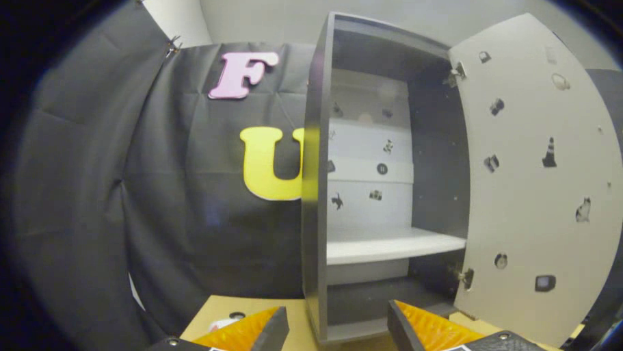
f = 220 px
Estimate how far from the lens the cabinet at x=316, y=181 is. The cabinet at x=316, y=181 sits about 37.4cm away.
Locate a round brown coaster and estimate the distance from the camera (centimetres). I don't see the round brown coaster anywhere in the frame.
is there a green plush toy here No.
